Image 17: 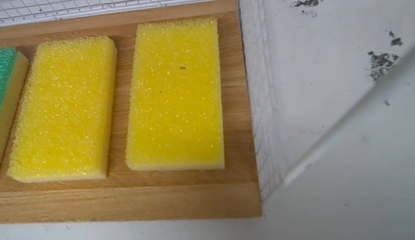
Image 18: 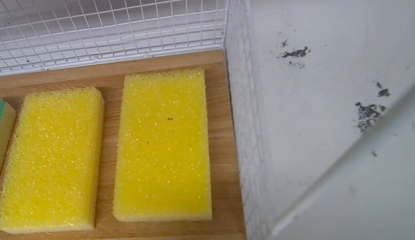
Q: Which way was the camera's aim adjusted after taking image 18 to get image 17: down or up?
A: down
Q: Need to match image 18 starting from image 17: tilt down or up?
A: up
